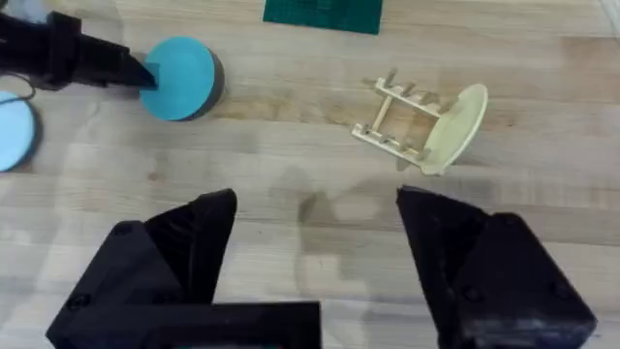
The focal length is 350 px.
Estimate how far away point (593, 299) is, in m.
0.43
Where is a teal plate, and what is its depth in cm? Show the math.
Position in the image: (182, 79)
Edges: (172, 121), (185, 37)
Apparent size = √((185 − 172)² + (121 − 37)²) = 85 px
True size ≈ 11.4 cm
Distance from the camera = focal length × true size / apparent size = 350 × 11.4 / 85 = 46.9 cm
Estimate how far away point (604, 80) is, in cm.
46.4
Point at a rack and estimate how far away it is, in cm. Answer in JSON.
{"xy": [397, 122], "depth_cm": 46.8}
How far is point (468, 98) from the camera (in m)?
0.39
